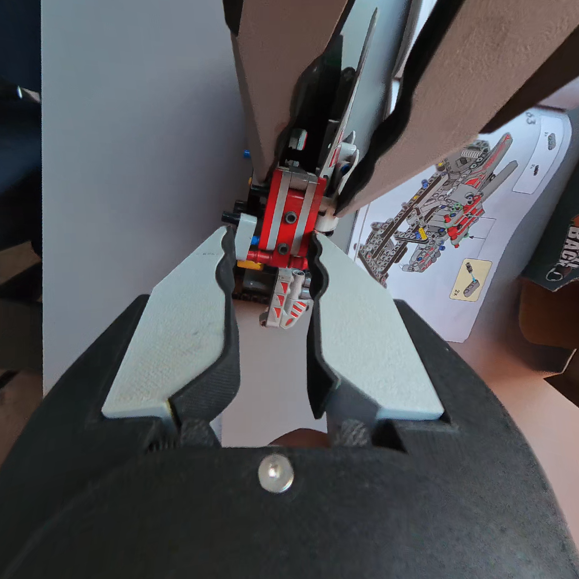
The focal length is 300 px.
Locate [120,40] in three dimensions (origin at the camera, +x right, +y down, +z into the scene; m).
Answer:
(-0.106, -0.156, 0.171)

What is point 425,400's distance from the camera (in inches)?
2.73

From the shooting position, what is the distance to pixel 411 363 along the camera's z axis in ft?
0.25

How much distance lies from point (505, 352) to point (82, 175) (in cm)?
38.8

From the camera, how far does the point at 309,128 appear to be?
149 millimetres

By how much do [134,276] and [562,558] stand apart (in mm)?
255

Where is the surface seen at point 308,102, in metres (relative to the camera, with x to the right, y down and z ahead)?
(0.009, -0.094, 0.145)

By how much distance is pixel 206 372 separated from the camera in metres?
0.07

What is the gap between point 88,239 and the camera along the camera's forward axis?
0.728 ft

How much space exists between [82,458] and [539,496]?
7.9 cm

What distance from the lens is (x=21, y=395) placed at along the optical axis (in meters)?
1.23

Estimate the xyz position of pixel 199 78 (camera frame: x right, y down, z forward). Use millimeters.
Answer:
(-59, -139, 184)

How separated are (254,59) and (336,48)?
8.8 cm

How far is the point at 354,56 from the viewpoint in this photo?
187 millimetres

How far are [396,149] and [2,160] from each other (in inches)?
10.94

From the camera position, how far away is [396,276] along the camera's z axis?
25.8cm

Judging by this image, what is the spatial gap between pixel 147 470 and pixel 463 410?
0.06 m

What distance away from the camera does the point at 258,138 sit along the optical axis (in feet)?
0.34
